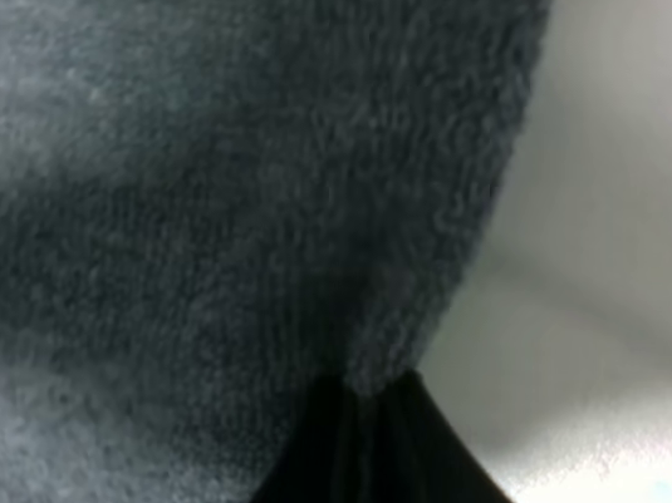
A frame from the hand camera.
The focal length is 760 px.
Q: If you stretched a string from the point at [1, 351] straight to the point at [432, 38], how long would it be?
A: 0.080 metres
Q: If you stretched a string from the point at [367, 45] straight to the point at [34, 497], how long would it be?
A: 0.089 metres
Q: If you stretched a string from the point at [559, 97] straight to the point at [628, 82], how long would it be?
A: 0.009 metres
